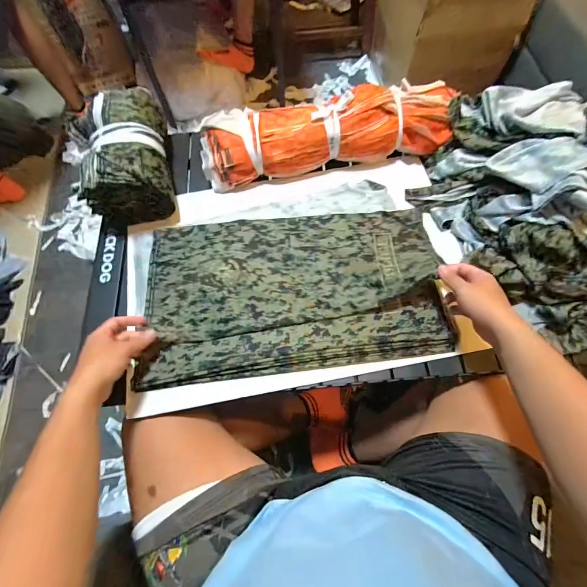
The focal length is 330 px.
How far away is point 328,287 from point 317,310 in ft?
0.159

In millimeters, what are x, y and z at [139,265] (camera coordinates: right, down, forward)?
(-289, -53, 610)

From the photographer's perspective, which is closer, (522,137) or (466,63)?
(522,137)

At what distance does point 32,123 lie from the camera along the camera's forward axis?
131.1 centimetres

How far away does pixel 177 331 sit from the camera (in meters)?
0.541

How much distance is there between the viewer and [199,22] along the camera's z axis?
1.467m

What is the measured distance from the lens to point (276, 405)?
75.4 cm

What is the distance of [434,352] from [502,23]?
4.214 feet

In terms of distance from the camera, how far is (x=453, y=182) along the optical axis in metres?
0.640

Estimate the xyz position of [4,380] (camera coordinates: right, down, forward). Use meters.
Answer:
(-0.900, 0.270, 1.003)

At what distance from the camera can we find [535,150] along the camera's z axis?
20.77 inches

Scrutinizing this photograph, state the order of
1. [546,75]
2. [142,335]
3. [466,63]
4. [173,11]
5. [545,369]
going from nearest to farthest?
[545,369] → [142,335] → [546,75] → [466,63] → [173,11]

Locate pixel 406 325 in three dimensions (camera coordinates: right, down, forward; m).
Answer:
(0.191, 0.054, 0.548)

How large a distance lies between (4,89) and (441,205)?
184.2 cm

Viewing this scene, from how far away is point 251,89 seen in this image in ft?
5.067

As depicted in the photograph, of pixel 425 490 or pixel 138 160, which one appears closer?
pixel 425 490

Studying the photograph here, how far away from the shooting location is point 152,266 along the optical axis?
0.604 m

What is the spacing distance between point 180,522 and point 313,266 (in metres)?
0.432

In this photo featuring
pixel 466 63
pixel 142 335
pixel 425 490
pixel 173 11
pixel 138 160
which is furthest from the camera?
pixel 173 11

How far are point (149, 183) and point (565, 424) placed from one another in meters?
0.670

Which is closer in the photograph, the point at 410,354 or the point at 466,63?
the point at 410,354

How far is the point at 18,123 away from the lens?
1.295 m

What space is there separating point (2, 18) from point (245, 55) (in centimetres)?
81.5
